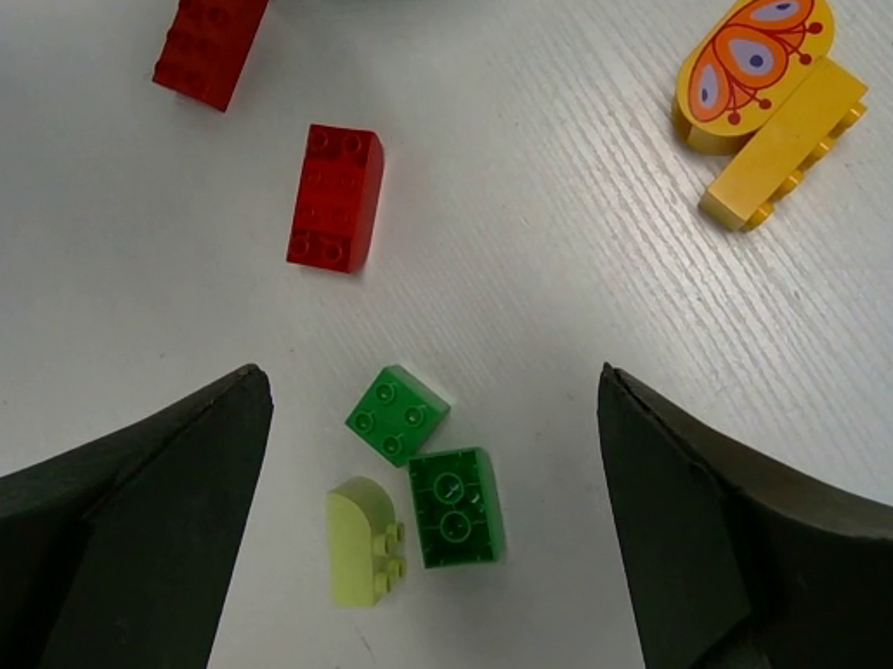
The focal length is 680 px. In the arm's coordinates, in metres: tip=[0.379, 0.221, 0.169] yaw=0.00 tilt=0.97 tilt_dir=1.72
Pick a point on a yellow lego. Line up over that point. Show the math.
Yellow lego: pixel (366, 534)
Going straight down, the gripper lands at: (525, 366)
Gap right in the picture ≈ -0.063 m
Gap up in the picture ≈ -0.070 m
Picture right, in the arm's axes = (cos(yaw), sin(yaw)) = (cos(0.00), sin(0.00)) = (1.000, 0.000)
Picture up, in the arm's axes = (-sin(yaw), cos(yaw)) = (0.000, 1.000)
Move = gap right * picture right + gap up * picture up = -0.063 * (1.000, 0.000) + (-0.070) * (0.000, 1.000) = (-0.063, -0.070) m
New position = tip + move = (0.379, 0.221) + (-0.063, -0.070) = (0.316, 0.151) m
Distance to move = sqrt((-0.063)^2 + (-0.070)^2) = 0.094 m
Lined up already (within 0.02 m)? 0.094 >= 0.02, so no
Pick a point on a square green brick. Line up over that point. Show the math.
Square green brick: pixel (397, 413)
Going straight down, the gripper lands at: (525, 366)
Gap right in the picture ≈ -0.053 m
Gap up in the picture ≈ -0.020 m
Picture right, in the arm's axes = (cos(yaw), sin(yaw)) = (cos(0.00), sin(0.00)) = (1.000, 0.000)
Picture up, in the arm's axes = (-sin(yaw), cos(yaw)) = (0.000, 1.000)
Move = gap right * picture right + gap up * picture up = -0.053 * (1.000, 0.000) + (-0.020) * (0.000, 1.000) = (-0.053, -0.020) m
New position = tip + move = (0.379, 0.221) + (-0.053, -0.020) = (0.326, 0.201) m
Distance to move = sqrt((-0.053)^2 + (-0.020)^2) = 0.057 m
Lined up already (within 0.02 m)? 0.057 >= 0.02, so no
